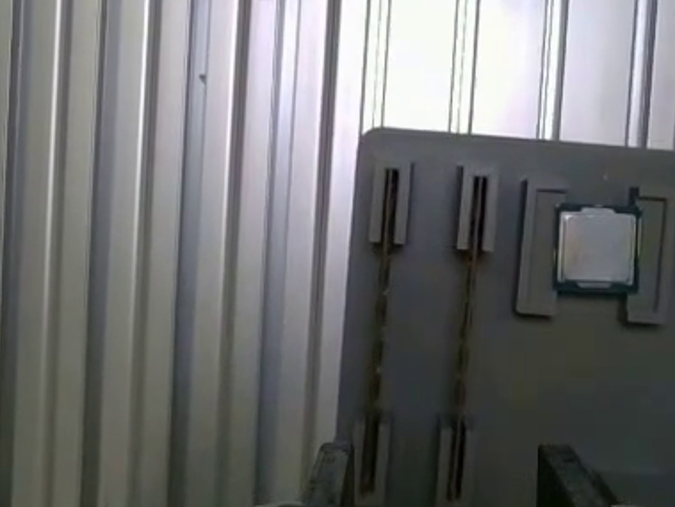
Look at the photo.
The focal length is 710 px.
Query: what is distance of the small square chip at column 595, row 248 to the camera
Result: ~28.7 cm
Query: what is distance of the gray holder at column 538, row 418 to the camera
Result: ~30.3 cm
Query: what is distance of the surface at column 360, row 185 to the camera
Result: ~30.6 cm
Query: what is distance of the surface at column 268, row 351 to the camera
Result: ~31.9 cm
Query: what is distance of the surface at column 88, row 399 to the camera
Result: ~32.6 cm
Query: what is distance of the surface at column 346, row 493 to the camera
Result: ~13.2 cm
